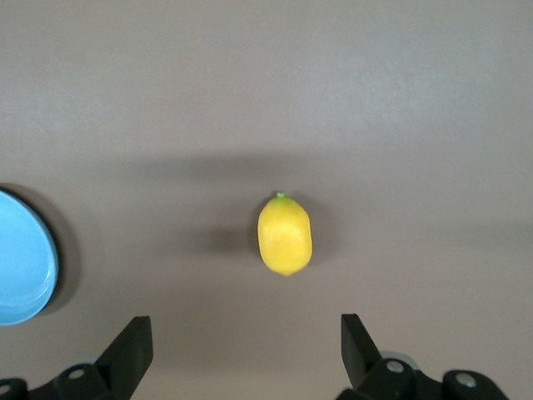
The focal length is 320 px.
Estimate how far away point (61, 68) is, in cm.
37.9
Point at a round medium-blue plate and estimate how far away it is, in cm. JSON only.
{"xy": [22, 268], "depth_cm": 43.8}
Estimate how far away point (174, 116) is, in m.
0.38
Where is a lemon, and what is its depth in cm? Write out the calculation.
Location: (285, 234)
Endpoints: (281, 192), (288, 275)
Size in the image = √((288 − 281)² + (275 − 192)²) = 83 px
True size ≈ 9.2 cm
Depth = focal length × true size / size in the image = 320 × 9.2 / 83 = 35.5 cm
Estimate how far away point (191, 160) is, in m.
0.39
